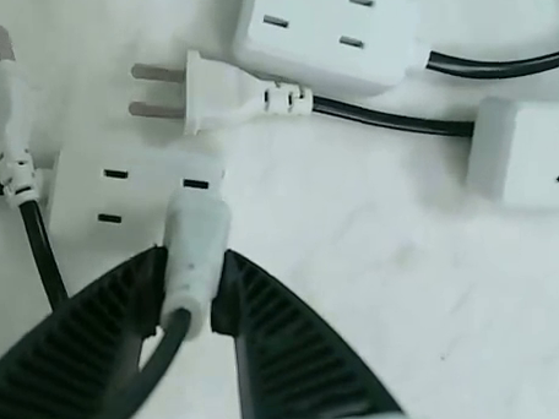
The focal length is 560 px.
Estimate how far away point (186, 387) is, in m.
0.17
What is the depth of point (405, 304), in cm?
17.4
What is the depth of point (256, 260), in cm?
17.4
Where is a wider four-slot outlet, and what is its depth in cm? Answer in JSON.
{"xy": [327, 15], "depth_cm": 16.1}
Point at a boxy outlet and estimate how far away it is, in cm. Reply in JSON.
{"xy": [535, 151], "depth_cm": 15.9}
